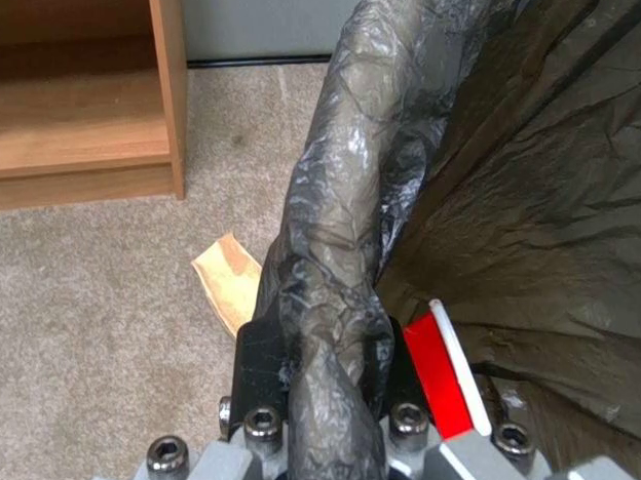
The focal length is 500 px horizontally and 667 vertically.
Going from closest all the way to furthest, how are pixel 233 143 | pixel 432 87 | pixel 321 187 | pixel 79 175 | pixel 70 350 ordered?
pixel 321 187 → pixel 432 87 → pixel 70 350 → pixel 79 175 → pixel 233 143

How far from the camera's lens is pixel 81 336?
24.41 inches

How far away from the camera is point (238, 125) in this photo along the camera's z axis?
89.8 centimetres

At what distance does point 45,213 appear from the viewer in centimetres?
74.1

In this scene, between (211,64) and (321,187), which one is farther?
(211,64)

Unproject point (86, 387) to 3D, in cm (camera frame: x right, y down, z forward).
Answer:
(-28.5, 13.5, 57.9)

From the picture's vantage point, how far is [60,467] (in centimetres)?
52.3

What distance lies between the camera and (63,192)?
2.450 ft

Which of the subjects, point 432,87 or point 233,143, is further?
point 233,143

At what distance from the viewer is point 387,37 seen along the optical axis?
0.467ft

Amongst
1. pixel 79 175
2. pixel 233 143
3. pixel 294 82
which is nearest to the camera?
pixel 79 175

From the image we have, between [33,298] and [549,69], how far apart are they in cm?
66.2

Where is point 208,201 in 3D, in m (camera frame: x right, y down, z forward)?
(-0.179, -0.045, 0.781)

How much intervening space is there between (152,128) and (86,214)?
14.3 centimetres

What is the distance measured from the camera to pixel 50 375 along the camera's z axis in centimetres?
58.4

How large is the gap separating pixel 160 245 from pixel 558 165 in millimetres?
596

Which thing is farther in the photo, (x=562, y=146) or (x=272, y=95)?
(x=272, y=95)

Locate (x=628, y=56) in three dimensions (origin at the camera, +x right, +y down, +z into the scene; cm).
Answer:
(11.7, -5.2, 20.5)

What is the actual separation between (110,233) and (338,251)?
2.242 feet

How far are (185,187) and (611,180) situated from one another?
2.184 feet

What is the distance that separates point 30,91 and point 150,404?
1.627 feet

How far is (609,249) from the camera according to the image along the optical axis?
0.766 ft

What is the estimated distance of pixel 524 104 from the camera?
0.22m
